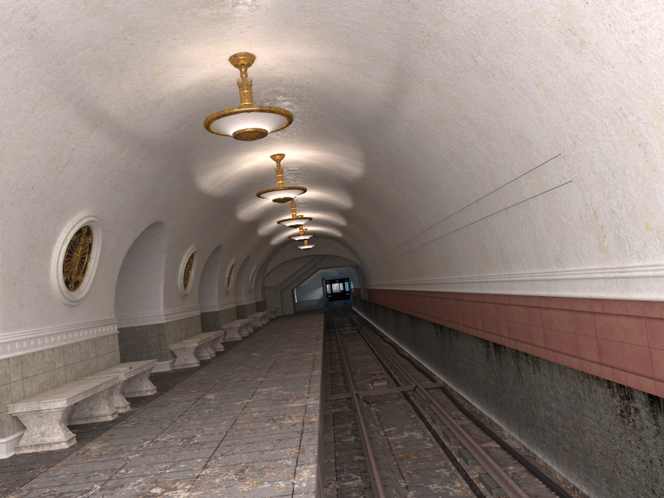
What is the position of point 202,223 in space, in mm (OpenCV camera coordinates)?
(-2970, -588, 13204)

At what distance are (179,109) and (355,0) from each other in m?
3.25

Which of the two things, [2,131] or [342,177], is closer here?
[2,131]

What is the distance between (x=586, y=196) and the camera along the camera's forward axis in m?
4.58

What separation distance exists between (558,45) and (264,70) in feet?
13.0

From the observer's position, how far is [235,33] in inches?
232

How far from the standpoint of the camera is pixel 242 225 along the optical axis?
17.3m

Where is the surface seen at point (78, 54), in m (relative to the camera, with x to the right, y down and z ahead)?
(-2.27, -1.74, 5.15)

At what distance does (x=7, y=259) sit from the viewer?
19.6 ft

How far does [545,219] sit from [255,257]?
764 inches

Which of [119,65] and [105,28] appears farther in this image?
[119,65]

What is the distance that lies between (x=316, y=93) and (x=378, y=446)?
5.01 meters

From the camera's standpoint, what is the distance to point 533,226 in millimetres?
5827

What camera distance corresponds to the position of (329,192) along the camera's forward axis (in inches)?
611

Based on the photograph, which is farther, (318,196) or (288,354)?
(318,196)

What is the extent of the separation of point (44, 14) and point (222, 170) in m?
6.62

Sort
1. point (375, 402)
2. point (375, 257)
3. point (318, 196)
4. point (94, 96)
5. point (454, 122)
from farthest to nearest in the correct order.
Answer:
point (375, 257) > point (318, 196) > point (375, 402) > point (454, 122) > point (94, 96)

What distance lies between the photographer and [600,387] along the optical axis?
5110 millimetres

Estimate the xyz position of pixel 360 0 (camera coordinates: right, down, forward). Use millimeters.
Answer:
(251, -2161, 5009)

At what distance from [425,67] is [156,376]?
8013mm

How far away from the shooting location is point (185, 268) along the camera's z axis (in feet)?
44.0

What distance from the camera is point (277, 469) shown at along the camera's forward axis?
14.2 feet

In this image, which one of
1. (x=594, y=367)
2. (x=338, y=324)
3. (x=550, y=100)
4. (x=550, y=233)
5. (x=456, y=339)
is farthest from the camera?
(x=338, y=324)
